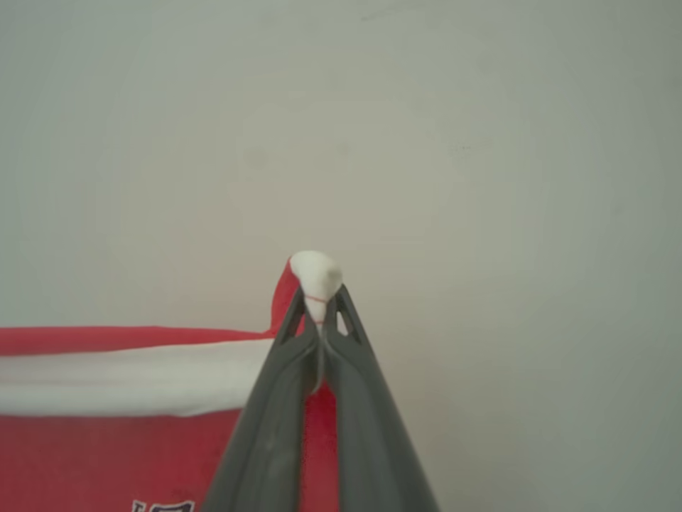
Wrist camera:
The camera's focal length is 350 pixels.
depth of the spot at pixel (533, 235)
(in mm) About 279 mm from the camera.
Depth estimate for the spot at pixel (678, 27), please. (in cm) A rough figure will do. I'd say 25 cm.
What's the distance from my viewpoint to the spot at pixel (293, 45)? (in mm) The spot at pixel (293, 45) sits about 299 mm away.
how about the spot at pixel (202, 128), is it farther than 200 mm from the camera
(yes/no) Yes.
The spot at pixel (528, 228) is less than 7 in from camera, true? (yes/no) No.
